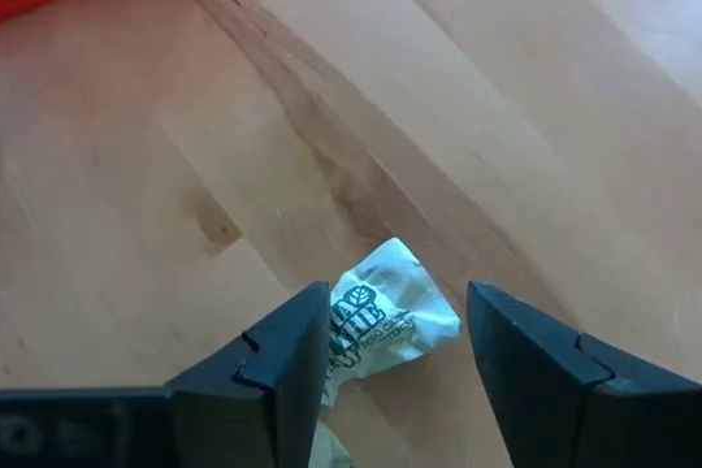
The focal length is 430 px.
whats the distance to the crinkled packet at x=394, y=319 from the gripper fingers
Approx. 0.2 in.
